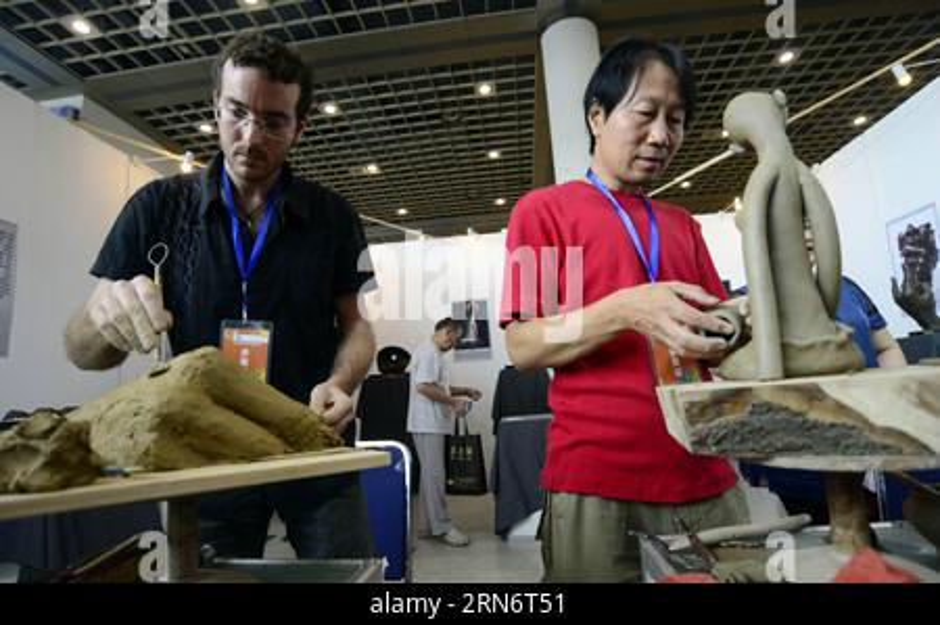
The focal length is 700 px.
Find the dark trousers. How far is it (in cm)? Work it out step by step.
Location: (301, 515)
Edges: (199, 521), (366, 517)
Span in the image = sqrt((366 - 199)^2 + (521 - 517)^2) = 167 px
Real span ≈ 32.4 cm
Depth = focal length * real span / span in the image = 700 * 32.4 / 167 = 135.8 cm
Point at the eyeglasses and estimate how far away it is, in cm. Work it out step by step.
Location: (260, 122)
Edges: (216, 109), (293, 130)
Span in the image = sqrt((293 - 216)^2 + (130 - 109)^2) = 80 px
Real span ≈ 16.1 cm
Depth = focal length * real span / span in the image = 700 * 16.1 / 80 = 140.9 cm
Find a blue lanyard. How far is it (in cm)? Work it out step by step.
Location: (239, 235)
Edges: (224, 168), (247, 318)
Span in the image = sqrt((247 - 224)^2 + (318 - 168)^2) = 152 px
Real span ≈ 32.0 cm
Depth = focal length * real span / span in the image = 700 * 32.0 / 152 = 147.4 cm
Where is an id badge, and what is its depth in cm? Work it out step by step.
Location: (247, 345)
Edges: (228, 320), (266, 381)
Span in the image = sqrt((266 - 228)^2 + (381 - 320)^2) = 72 px
Real span ≈ 13.3 cm
Depth = focal length * real span / span in the image = 700 * 13.3 / 72 = 129.3 cm
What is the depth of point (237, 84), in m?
1.365
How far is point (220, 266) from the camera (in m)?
1.443
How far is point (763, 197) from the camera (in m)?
0.931
